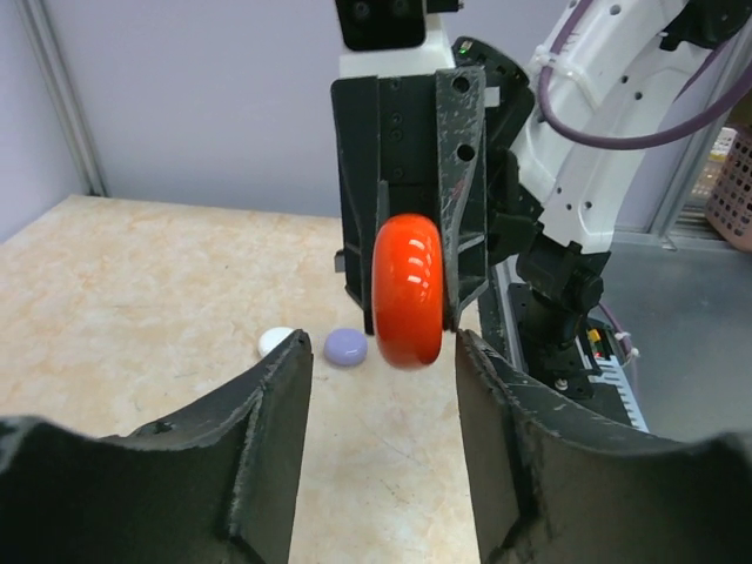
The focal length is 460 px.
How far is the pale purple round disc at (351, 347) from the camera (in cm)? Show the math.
Actual size ≈ 4.8 cm
Endpoints: (324, 347), (367, 347)
Apparent size = 367 - 324 = 43 px
Depth = focal length × actual size / apparent size = 460 × 4.8 / 43 = 51.3 cm
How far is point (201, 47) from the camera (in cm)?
69.7
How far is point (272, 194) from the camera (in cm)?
83.3
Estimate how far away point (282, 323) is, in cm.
57.1
